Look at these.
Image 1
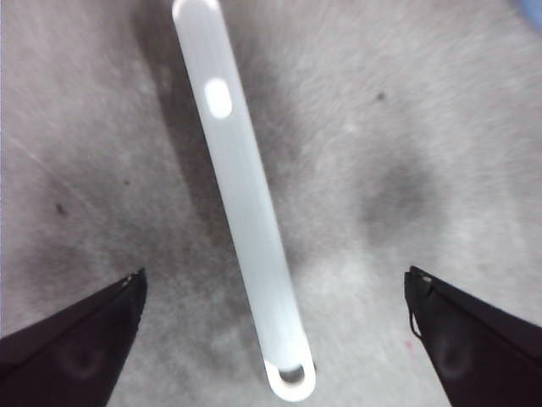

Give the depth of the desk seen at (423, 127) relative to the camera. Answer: 180 mm
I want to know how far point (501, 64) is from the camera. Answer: 185 mm
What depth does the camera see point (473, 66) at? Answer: 184 mm
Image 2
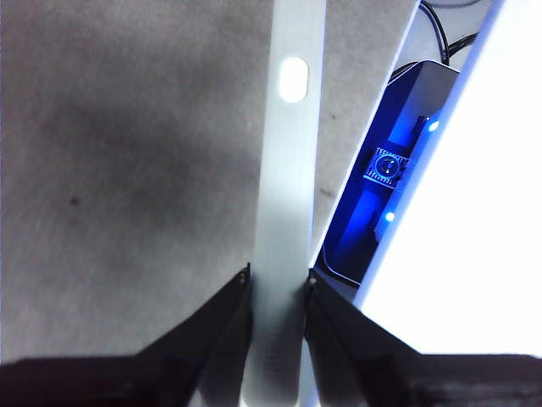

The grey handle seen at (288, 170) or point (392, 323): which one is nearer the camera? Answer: the grey handle seen at (288, 170)
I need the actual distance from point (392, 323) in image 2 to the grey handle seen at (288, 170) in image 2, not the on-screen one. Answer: 178 mm
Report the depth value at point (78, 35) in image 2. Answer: 245 mm
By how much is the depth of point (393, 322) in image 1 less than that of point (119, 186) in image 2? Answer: 75 mm
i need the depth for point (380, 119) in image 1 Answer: 179 mm
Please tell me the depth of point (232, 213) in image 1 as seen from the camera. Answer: 160 mm
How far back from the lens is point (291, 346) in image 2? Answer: 115 mm
